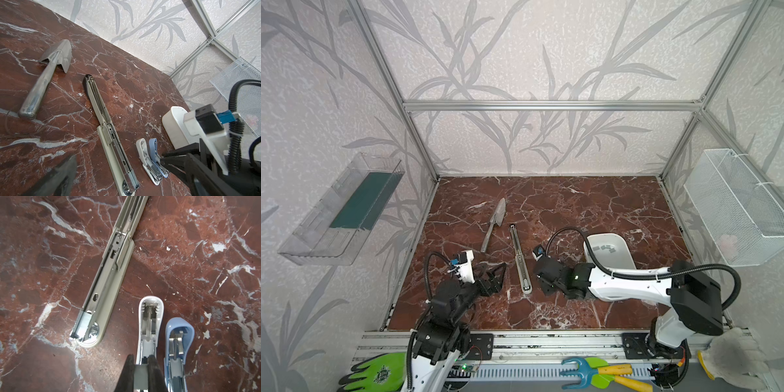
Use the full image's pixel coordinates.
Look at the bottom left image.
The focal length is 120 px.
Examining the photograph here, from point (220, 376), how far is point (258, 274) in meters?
0.149

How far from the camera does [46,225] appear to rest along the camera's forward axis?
0.195 meters

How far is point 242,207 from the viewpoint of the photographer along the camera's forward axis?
0.177 meters

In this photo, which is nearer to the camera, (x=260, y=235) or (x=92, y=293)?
(x=92, y=293)

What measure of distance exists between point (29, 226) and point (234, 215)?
0.327 metres

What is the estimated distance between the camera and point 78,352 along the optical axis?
0.163m

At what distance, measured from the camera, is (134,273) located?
0.567 feet

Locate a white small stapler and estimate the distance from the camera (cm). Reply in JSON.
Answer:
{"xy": [150, 314], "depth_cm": 13.5}

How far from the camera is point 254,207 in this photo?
0.574ft

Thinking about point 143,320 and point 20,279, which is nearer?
point 143,320

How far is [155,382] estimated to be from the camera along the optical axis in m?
0.064

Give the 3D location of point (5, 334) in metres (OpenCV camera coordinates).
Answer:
(-0.169, 0.051, 0.174)

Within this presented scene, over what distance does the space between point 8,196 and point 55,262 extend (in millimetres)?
139

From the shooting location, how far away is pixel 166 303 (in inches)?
6.43

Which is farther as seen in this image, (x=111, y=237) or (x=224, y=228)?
(x=224, y=228)

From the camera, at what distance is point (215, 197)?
0.182 meters

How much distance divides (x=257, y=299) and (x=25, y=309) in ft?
1.087

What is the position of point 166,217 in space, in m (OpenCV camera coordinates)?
(0.059, -0.114, 0.183)

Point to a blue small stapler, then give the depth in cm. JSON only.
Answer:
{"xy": [178, 332], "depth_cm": 11.4}
